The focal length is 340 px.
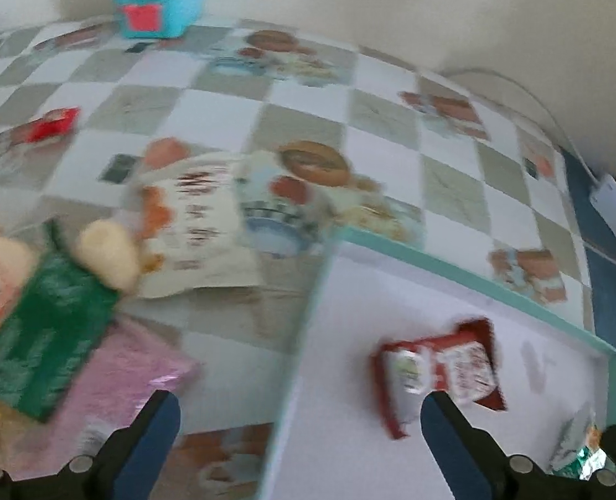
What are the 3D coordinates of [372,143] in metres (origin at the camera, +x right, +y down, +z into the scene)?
(0.051, -0.087, 0.263)

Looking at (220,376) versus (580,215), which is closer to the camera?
(220,376)

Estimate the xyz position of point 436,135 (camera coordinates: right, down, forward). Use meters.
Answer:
(0.120, -0.111, 0.293)

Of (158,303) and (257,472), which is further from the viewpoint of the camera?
(158,303)

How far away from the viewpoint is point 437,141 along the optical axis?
28.8cm

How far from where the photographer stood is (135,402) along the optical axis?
12.0 centimetres

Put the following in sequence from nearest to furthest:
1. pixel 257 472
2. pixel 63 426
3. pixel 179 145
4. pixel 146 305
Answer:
pixel 63 426, pixel 257 472, pixel 146 305, pixel 179 145

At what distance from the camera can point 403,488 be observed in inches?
5.96

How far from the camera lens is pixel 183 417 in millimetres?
148

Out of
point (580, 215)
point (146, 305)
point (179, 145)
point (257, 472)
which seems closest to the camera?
point (257, 472)

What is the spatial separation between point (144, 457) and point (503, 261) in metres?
0.271

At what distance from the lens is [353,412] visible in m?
0.166

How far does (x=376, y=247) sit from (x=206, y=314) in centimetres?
10.2

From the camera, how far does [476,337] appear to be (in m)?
0.175

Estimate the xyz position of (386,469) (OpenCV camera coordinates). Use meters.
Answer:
(0.045, 0.119, 0.155)

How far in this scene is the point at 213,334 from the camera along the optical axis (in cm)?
17.1

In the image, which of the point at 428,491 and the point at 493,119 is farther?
the point at 493,119

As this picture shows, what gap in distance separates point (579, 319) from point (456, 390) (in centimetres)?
20.3

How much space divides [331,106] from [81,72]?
24.5 cm

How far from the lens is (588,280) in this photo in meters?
0.272

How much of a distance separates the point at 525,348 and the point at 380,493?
154mm

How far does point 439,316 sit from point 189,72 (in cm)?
28.3

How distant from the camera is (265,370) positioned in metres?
0.169
